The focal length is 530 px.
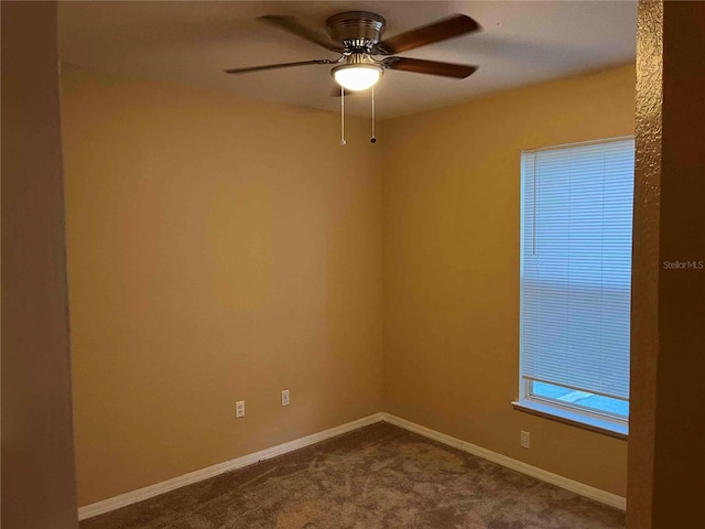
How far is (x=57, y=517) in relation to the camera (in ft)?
1.61

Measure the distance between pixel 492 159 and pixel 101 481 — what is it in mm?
3110

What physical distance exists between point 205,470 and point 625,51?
11.2ft

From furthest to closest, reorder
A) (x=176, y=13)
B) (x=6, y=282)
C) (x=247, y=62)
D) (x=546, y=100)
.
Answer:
(x=546, y=100) > (x=247, y=62) > (x=176, y=13) > (x=6, y=282)

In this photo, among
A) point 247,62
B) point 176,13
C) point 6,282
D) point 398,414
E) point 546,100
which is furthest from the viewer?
point 398,414

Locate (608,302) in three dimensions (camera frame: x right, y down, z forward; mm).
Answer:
(1478, 219, 3066)

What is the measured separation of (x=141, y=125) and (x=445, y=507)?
112 inches

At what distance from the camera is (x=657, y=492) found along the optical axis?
568 mm

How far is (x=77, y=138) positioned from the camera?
2.87m

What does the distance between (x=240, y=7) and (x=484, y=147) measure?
205 centimetres

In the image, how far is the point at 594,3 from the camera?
6.74 ft

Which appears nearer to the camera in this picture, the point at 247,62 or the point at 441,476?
the point at 247,62

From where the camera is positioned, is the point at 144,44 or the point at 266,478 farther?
the point at 266,478

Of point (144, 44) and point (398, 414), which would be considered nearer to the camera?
point (144, 44)

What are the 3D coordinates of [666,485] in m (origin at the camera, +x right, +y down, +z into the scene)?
(0.33, 0.23, 0.56)

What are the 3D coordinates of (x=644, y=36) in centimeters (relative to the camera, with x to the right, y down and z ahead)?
(32, -25, 58)

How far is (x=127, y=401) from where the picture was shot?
312 centimetres

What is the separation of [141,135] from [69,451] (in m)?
2.93

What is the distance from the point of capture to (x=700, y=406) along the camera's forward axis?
1.73 feet

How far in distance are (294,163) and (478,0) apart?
2.00 metres

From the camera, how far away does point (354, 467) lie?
11.7 feet

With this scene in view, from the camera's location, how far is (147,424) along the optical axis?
320 centimetres

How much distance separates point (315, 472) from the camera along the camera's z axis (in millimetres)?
3518
